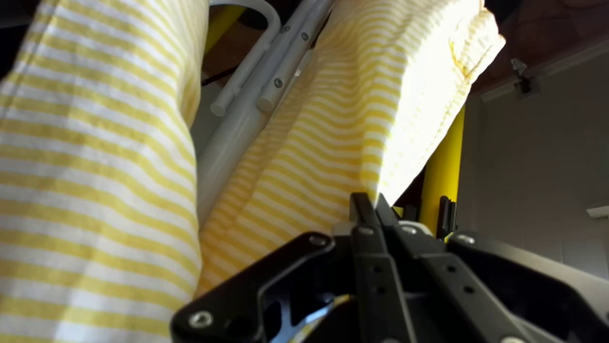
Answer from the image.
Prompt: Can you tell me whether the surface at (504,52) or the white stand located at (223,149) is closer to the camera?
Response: the white stand located at (223,149)

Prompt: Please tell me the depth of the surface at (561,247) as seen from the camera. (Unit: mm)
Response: about 907 mm

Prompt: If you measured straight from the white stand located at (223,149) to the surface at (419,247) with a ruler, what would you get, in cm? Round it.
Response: about 21 cm

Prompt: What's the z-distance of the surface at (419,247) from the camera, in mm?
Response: about 115 mm

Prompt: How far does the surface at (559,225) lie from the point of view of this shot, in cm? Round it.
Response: about 94 cm

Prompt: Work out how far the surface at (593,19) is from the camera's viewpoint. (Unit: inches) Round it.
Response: about 45 in

